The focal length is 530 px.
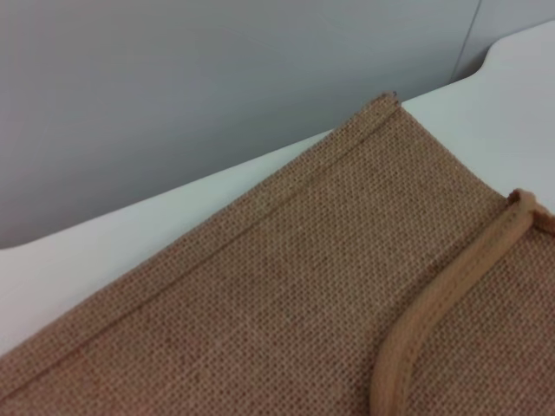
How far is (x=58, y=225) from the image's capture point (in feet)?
0.977

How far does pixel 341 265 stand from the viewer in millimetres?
222

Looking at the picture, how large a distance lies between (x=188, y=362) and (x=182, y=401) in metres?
0.014

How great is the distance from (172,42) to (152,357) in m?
0.144

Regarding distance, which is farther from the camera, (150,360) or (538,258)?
(538,258)

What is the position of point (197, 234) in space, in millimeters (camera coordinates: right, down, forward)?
(-31, 10, 220)

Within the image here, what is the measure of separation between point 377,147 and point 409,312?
8.3 cm

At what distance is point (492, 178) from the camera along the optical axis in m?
0.280

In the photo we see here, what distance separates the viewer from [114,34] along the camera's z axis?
0.232 meters

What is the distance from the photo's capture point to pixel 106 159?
11.04 inches

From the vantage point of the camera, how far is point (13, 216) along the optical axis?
278 mm

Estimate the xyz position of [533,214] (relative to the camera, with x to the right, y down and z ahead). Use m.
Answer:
(0.114, 0.002, 0.233)

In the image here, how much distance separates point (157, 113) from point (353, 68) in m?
0.126

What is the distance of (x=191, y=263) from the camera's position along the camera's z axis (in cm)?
21.5

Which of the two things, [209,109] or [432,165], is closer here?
[432,165]

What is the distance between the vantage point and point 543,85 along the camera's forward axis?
33.8 cm

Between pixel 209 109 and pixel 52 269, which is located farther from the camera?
pixel 209 109

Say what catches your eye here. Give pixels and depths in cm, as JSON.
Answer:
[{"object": "woven bag", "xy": [286, 295], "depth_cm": 21.3}]
